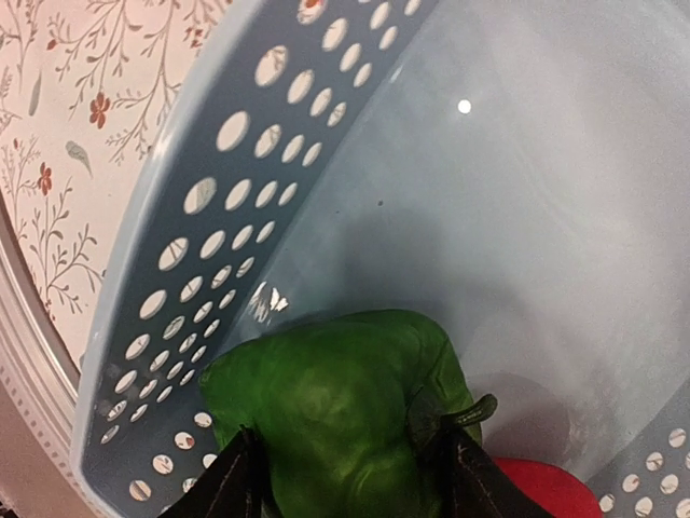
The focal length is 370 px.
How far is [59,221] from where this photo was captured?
16.8cm

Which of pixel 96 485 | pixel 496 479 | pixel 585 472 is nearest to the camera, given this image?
pixel 496 479

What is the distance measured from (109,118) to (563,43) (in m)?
0.206

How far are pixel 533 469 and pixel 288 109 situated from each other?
0.497 ft

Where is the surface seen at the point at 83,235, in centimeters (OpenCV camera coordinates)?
(-14.4, -1.1, 16.6)

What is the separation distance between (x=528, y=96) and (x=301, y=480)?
14.0 cm

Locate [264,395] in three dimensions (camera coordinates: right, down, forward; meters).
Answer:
(-0.019, 0.033, 0.081)

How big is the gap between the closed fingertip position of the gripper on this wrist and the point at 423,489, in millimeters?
25

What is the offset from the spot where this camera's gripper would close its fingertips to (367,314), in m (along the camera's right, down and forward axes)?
(0.005, -0.034, 0.019)

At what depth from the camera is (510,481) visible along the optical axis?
6.1cm

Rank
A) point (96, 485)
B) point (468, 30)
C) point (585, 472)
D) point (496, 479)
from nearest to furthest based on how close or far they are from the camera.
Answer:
1. point (496, 479)
2. point (96, 485)
3. point (468, 30)
4. point (585, 472)

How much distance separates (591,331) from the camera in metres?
0.124

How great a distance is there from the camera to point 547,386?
0.132m

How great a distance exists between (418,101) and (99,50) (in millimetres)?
169

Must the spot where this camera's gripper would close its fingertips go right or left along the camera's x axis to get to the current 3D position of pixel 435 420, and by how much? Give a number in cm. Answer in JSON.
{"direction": "right", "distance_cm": 2.3}

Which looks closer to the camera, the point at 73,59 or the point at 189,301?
the point at 189,301

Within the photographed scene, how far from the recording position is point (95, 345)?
0.223ft

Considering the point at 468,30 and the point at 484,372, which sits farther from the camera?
the point at 484,372

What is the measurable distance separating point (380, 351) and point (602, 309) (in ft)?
0.332

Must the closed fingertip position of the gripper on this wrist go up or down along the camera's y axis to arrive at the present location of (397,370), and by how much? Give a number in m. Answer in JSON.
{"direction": "up", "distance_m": 0.025}

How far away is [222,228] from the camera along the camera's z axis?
0.089 m

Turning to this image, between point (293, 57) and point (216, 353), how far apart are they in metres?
0.131

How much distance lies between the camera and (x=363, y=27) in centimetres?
8.2

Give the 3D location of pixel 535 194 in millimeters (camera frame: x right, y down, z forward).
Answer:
(68, -22, 120)

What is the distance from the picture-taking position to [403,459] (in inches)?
2.89

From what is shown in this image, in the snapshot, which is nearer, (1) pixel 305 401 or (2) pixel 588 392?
(1) pixel 305 401

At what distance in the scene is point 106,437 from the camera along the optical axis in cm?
9.1
